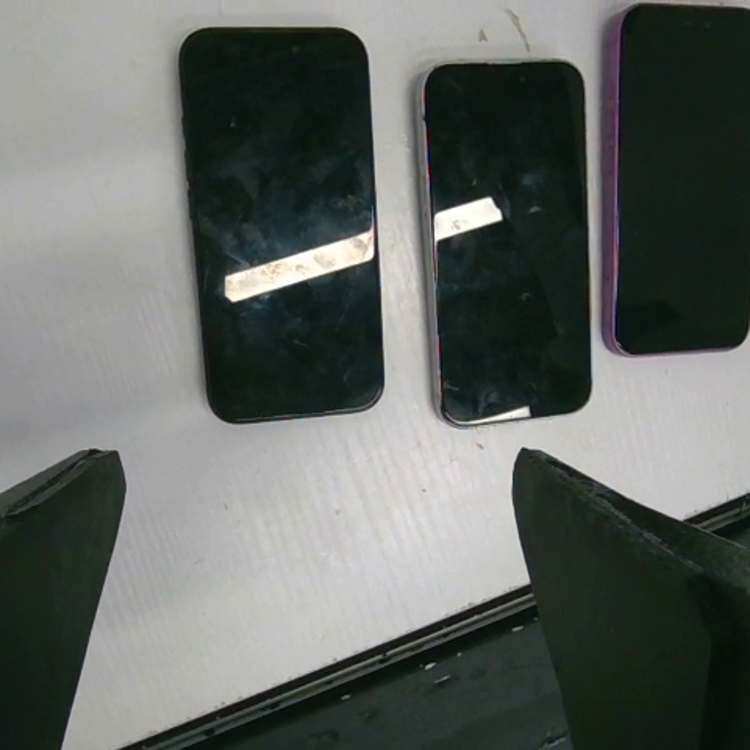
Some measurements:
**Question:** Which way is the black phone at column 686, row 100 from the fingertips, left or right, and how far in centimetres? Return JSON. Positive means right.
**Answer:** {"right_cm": 15.7}

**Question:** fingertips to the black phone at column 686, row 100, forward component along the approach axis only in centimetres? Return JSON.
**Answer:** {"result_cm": 19.7}

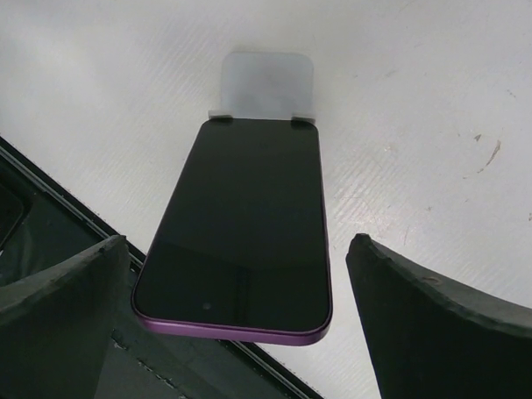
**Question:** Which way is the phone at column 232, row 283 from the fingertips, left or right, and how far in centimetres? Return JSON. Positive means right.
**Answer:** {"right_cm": -0.2}

